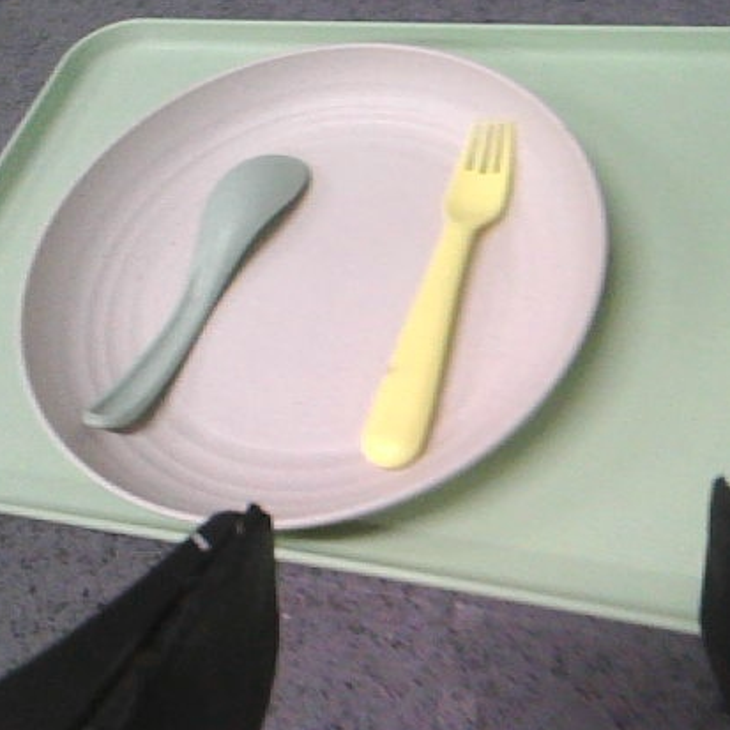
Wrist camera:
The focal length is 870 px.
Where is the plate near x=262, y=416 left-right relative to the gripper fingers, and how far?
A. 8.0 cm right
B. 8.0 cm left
B
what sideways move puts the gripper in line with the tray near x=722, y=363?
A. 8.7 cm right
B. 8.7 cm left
A
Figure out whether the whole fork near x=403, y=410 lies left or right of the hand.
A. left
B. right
A
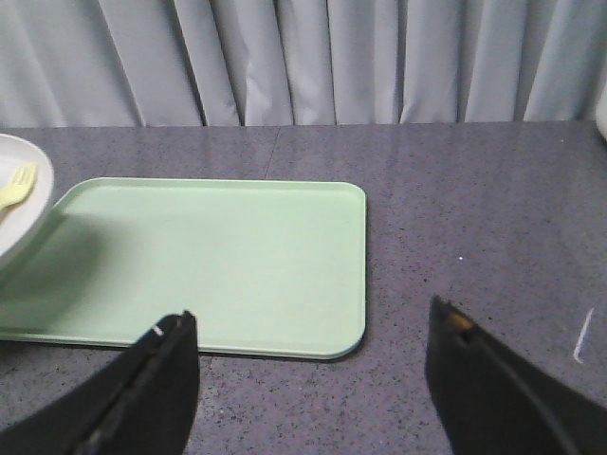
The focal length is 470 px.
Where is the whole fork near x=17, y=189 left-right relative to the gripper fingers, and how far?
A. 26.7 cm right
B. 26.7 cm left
B
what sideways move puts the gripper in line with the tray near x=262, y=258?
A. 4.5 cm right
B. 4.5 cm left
B
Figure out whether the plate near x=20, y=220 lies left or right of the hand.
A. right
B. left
B
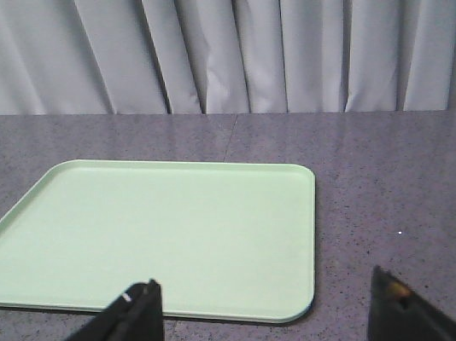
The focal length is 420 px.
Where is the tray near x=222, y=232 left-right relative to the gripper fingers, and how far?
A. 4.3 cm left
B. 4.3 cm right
A
